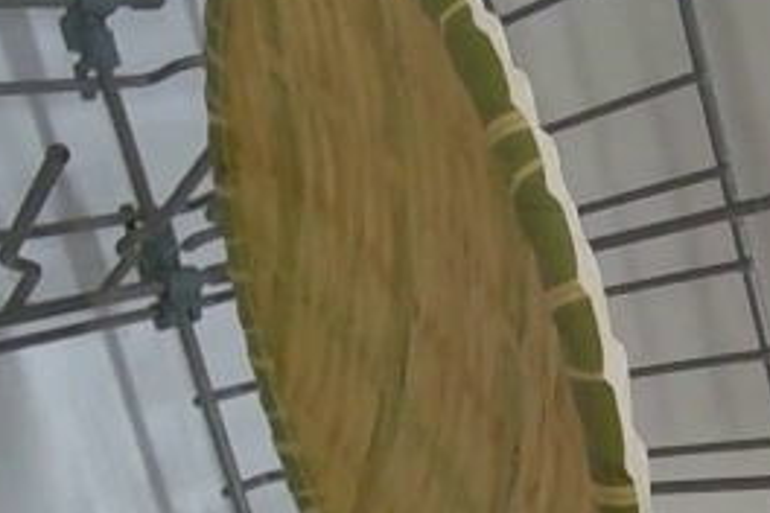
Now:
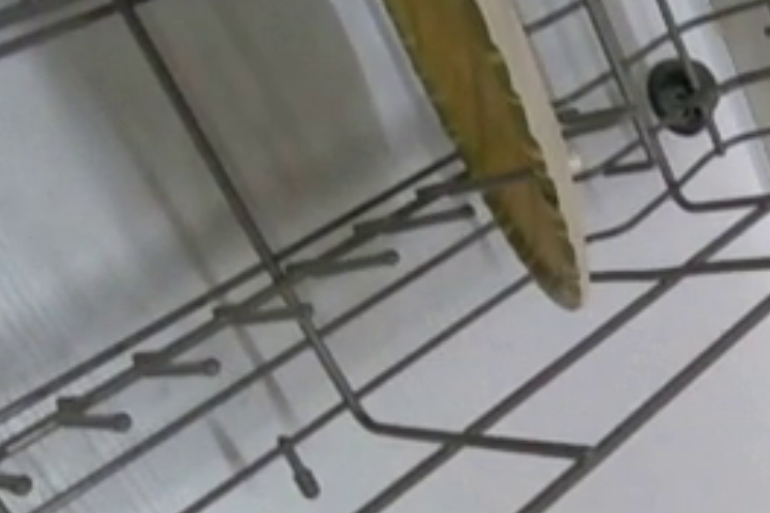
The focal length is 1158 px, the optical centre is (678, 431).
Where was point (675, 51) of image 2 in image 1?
hidden
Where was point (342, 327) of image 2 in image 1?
out of view
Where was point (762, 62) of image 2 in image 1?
out of view
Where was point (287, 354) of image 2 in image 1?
out of view
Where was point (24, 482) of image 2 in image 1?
out of view
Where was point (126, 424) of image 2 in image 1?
out of view
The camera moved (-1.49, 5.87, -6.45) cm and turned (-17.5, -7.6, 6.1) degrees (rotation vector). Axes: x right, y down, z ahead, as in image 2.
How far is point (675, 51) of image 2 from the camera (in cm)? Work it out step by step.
In image 1: hidden, so can't triangulate
Estimated depth ~ 51.3 cm
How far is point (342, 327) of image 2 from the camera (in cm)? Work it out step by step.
In image 1: out of view, so can't triangulate
Estimated depth ~ 43.4 cm
